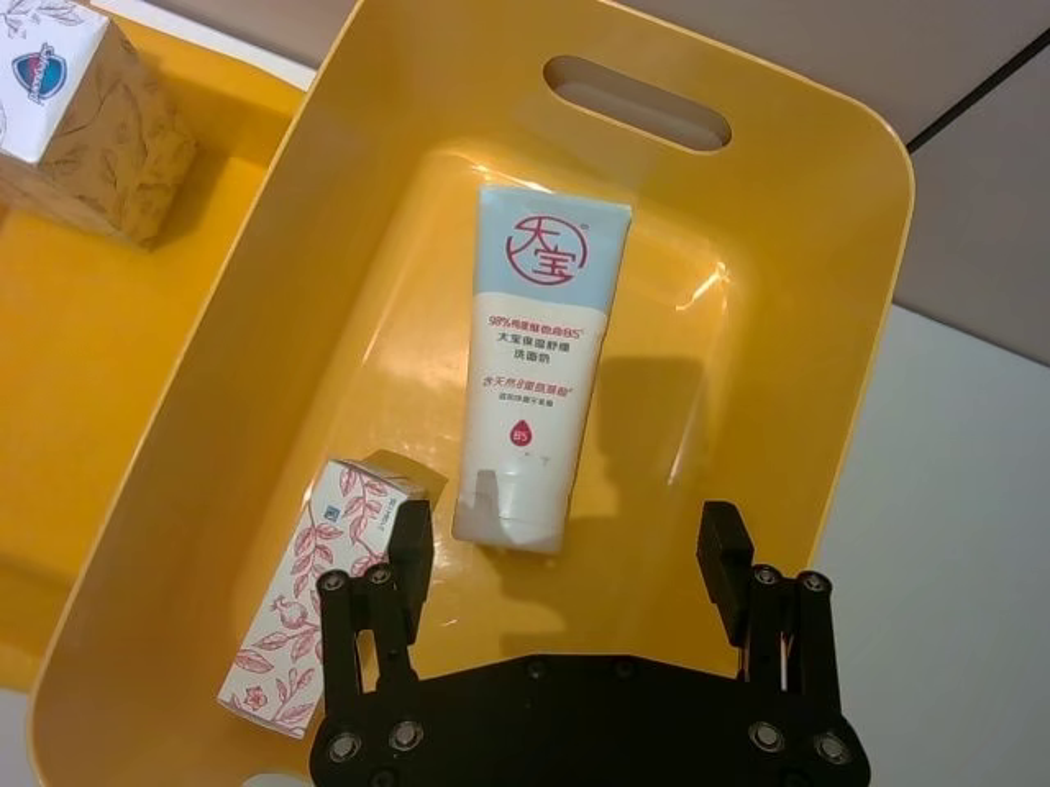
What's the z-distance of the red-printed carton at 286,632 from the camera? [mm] Maybe 230 mm.
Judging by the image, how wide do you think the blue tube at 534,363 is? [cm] 5.0 cm
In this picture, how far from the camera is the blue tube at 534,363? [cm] The blue tube at 534,363 sits about 25.4 cm away.
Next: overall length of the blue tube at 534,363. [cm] Around 14.2 cm long.
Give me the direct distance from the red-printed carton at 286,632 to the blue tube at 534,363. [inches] Close to 5.3 in.
